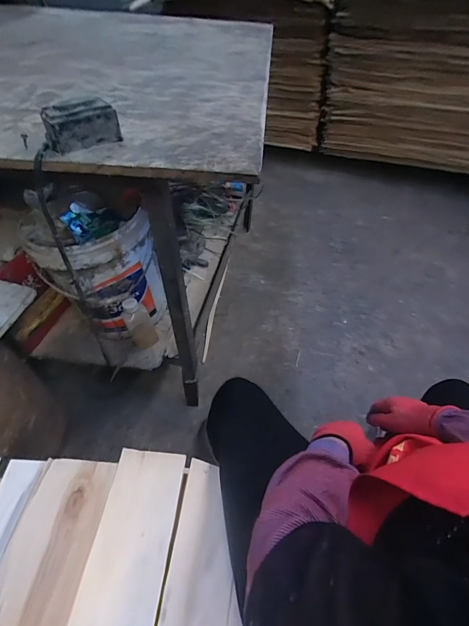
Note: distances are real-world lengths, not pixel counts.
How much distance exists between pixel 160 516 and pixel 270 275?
1.249m

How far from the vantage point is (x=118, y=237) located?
0.809 meters

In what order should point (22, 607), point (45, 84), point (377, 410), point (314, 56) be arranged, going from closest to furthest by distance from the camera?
point (22, 607) → point (377, 410) → point (45, 84) → point (314, 56)

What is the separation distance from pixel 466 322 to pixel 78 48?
5.392 feet

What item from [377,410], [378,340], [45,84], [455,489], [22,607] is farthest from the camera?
[378,340]

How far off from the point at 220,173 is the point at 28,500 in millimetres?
605

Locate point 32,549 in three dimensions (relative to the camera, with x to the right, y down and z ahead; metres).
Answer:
(-0.286, 0.335, 0.481)

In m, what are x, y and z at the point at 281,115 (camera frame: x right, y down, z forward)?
(0.277, -1.169, 2.012)

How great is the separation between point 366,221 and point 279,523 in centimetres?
177.0

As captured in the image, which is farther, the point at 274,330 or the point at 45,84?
the point at 274,330

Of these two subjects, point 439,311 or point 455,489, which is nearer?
point 455,489

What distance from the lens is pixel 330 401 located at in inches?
46.01

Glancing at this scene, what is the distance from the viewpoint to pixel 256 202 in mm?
1936

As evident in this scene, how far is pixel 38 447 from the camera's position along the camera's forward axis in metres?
1.034

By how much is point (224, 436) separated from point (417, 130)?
1.865m

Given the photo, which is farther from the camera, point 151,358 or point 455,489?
point 151,358

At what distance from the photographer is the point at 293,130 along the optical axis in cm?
206.4

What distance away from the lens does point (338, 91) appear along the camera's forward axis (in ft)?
5.967

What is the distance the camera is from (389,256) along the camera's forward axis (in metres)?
1.617

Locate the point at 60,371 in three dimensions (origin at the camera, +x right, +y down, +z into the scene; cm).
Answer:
(-62.9, 21.1, 122.7)

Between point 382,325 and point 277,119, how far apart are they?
1407 millimetres

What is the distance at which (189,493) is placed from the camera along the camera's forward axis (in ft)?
1.714

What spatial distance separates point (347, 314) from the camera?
1413 mm
